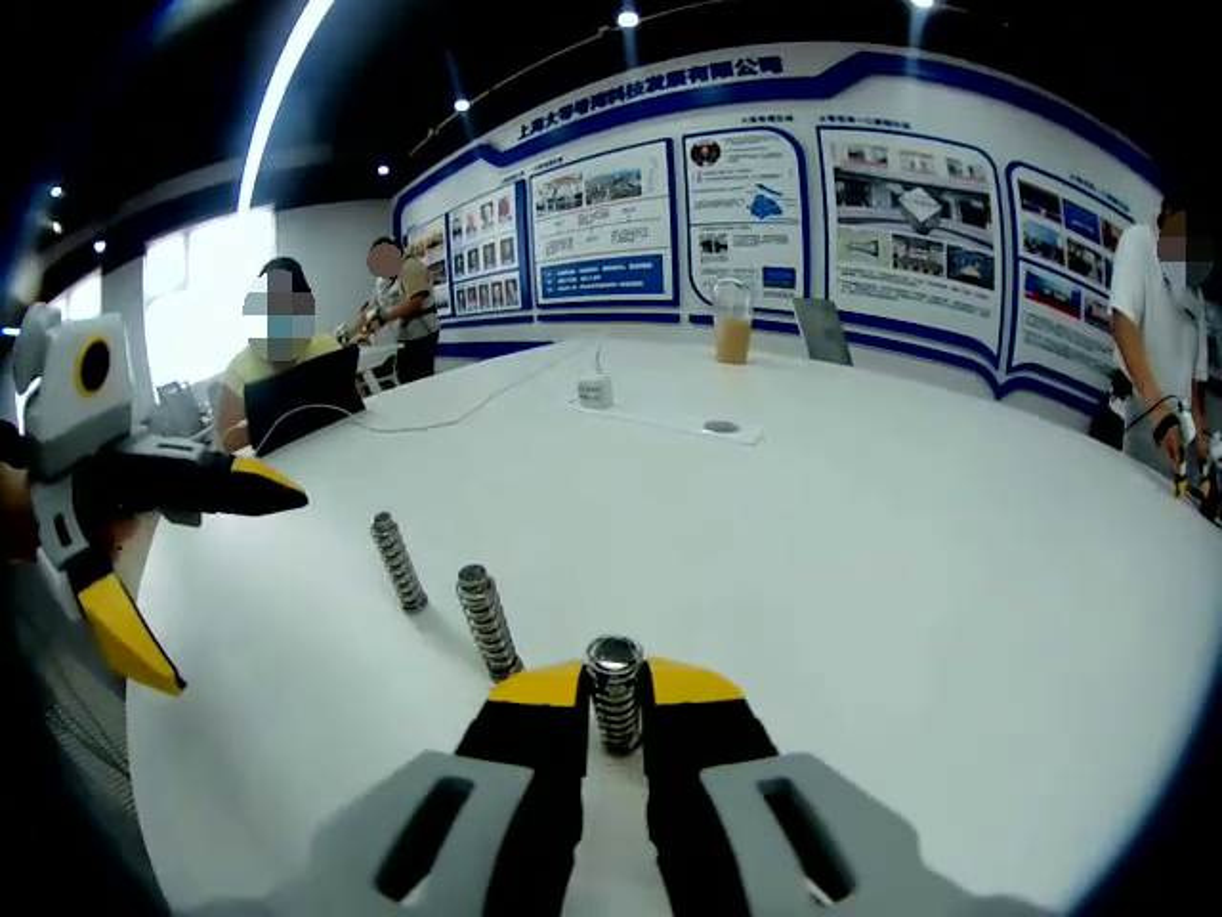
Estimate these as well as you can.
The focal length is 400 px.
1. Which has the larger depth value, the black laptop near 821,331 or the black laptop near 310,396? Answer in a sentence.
The black laptop near 821,331 is deeper.
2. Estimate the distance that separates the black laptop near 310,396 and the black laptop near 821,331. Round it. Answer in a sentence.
The distance is about 49 inches.
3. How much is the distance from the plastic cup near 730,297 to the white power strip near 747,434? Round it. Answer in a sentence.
It comes to 18 inches.
